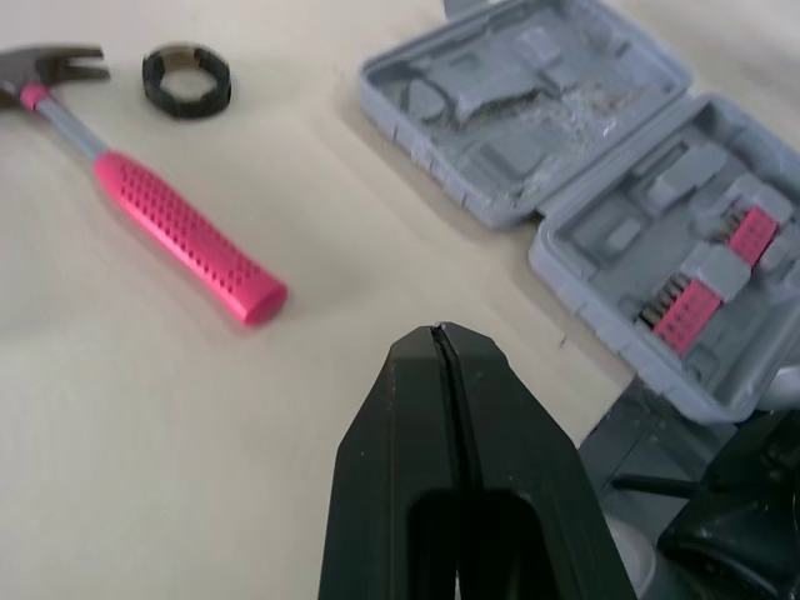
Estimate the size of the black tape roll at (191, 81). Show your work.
Physical span ≈ 4.1 cm
Opposite edges: (143, 81), (230, 81)
Span in pixels = 230 − 143 = 87 px
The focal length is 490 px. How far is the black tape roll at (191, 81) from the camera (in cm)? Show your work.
Depth = focal length × physical span / span in pixels = 490 × 4.1 / 87 = 23.1 cm
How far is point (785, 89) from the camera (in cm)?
36.8
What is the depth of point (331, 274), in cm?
22.3
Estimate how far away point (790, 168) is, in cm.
29.7
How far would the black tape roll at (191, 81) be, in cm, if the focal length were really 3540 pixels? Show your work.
Depth = focal length × physical span / span in pixels = 3540 × 4.1 / 87 = 166.8 cm
